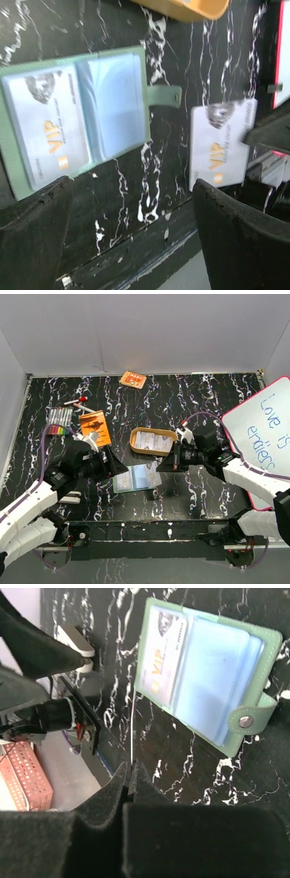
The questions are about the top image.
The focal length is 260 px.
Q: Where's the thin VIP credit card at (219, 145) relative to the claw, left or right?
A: right
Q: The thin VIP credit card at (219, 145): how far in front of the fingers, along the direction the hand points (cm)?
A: 6.1 cm
